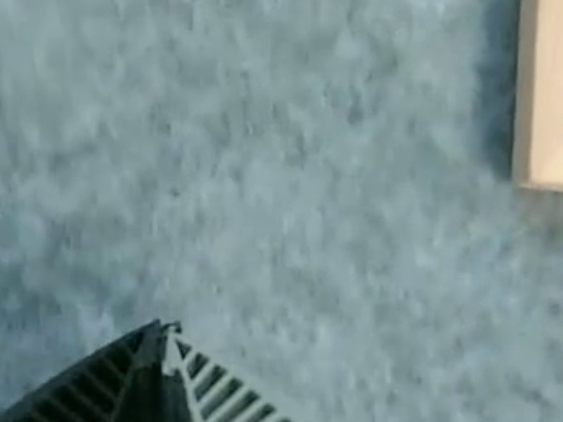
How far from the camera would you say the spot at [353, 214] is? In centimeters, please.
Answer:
around 13.5cm
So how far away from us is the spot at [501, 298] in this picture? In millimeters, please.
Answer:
around 134mm
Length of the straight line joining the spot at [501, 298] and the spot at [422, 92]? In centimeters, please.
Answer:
around 3.8cm
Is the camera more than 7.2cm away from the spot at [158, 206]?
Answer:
yes
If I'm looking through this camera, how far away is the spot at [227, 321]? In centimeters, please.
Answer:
around 13.3cm
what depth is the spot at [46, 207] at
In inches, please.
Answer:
around 5.3in
